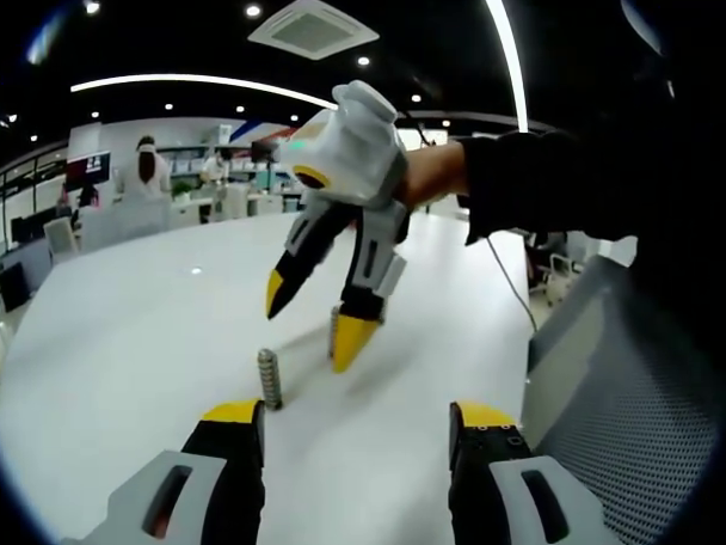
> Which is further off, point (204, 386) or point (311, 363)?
point (311, 363)
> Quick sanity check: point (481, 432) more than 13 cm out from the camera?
No
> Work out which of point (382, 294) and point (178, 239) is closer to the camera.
point (382, 294)
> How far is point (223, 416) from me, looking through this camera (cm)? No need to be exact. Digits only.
7
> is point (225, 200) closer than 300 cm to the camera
Yes
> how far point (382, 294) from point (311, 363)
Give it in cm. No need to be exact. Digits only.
12
